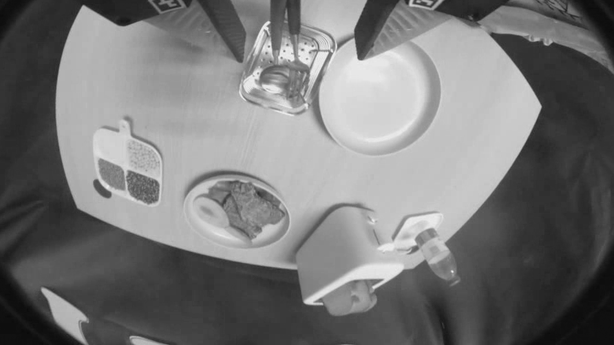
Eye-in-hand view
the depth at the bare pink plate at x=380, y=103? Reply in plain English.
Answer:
I'd estimate 32.5cm.
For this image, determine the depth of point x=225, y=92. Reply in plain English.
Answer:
I'd say 28.6cm.
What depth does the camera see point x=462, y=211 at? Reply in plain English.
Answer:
Around 57.3cm.
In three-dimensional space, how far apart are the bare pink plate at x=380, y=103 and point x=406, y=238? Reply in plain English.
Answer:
The distance is about 45.9cm.
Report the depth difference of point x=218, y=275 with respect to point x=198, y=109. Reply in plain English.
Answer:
Point x=218, y=275 is farther by 27.7cm.
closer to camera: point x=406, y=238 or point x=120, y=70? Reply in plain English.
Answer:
Point x=120, y=70 is closer to the camera.
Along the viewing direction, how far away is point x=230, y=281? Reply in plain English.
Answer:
The camera is 57.4cm from point x=230, y=281.
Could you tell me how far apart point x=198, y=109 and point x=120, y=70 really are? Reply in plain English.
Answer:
My estimate is 16.5cm.
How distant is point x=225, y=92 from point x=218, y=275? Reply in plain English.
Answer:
58.5cm or so.
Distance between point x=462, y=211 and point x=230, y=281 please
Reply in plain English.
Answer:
About 73.8cm apart.
